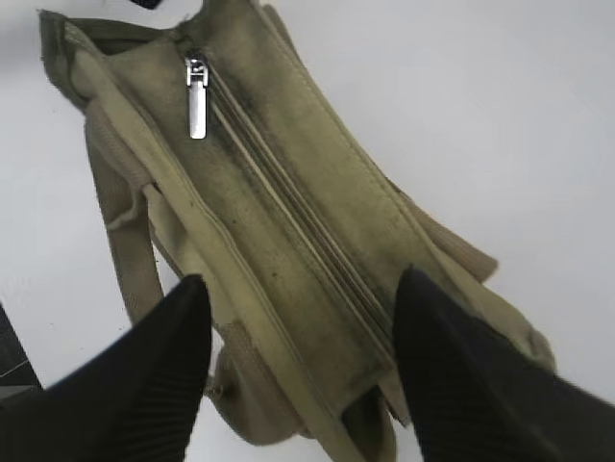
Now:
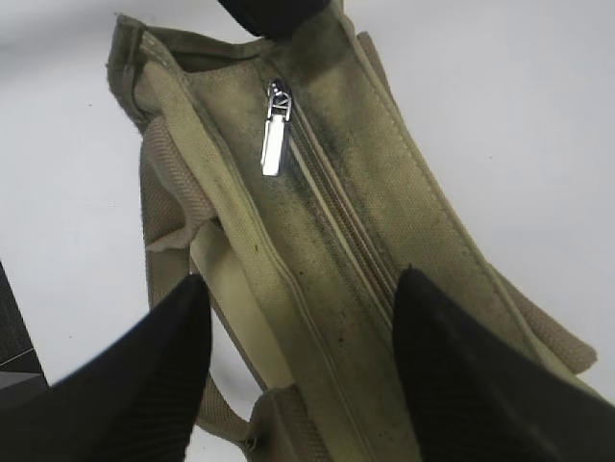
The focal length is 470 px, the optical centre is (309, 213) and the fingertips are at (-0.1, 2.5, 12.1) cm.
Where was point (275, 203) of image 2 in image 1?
[206, 163]
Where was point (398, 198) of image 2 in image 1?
[313, 141]
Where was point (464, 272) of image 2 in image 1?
[374, 198]
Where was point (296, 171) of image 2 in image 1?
[221, 131]
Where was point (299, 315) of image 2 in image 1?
[232, 257]
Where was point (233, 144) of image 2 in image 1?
[158, 114]
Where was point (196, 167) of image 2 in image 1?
[130, 141]
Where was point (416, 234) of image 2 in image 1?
[331, 170]
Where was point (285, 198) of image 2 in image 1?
[215, 157]
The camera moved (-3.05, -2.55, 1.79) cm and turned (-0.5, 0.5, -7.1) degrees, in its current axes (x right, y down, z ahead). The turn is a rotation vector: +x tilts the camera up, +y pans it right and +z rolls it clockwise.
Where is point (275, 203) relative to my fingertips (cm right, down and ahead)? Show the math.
Match in image 1: (206, 163)
Lens distortion: small
Without the rotation = (206, 163) rotated by (0.5, -0.5, 7.1) degrees = (209, 146)
Disparity in x = 209 - 275 = -66 px
Pixels from centre = 209 - 309 = -100 px
Depth = (focal length × move right - pixels from centre × move ahead) / disparity = (470 × (-3.05) - (-100) × 1.79) / (-66) = (-1433.5 - (-179)) / (-66) = -1254.5 / (-66) = 19.0 cm
Right of the camera = (x - centre x) × depth / focal length = (275 - 309) × 19.0 / 470 = -1.4 cm
Down from the camera = (y - centre y) × depth / focal length = (203 - 213) × 19.0 / 470 = -0.4 cm
Offset = (right, down, depth) - fingertips = (-1.4, -0.4, 19.0) - (-0.1, 2.5, 12.1) = (-1.3, -2.9, 6.9) cm
Would closing now pinch that exact spot? no
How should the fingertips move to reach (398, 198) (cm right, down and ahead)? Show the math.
Match in image 1: (313, 141)
Lens distortion: small
Without the rotation = (313, 141) rotated by (0.5, -0.5, 7.1) degrees = (318, 138)
Disparity in x = 318 - 398 = -80 px
Pixels from centre = 318 - 309 = 9 px
Depth = (focal length × move right - pixels from centre × move ahead) / disparity = (470 × (-3.05) - 9 × 1.79) / (-80) = (-1433.5 - 16.11) / (-80) = -1449.61 / (-80) = 18.1 cm
Right of the camera = (x - centre x) × depth / focal length = (398 - 309) × 18.1 / 470 = 3.4 cm
Down from the camera = (y - centre y) × depth / focal length = (198 - 213) × 18.1 / 470 = -0.6 cm
Offset = (right, down, depth) - fingertips = (3.4, -0.6, 18.1) - (-0.1, 2.5, 12.1) = (3.5, -3.1, 6.0) cm
Would closing now pinch that exact spot? no
